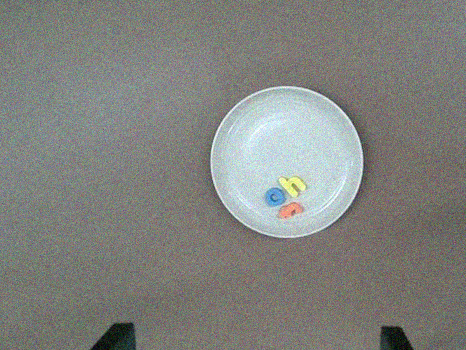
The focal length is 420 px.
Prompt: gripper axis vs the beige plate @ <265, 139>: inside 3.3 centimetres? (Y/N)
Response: N

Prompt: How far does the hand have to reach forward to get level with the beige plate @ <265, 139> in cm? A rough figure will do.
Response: 40

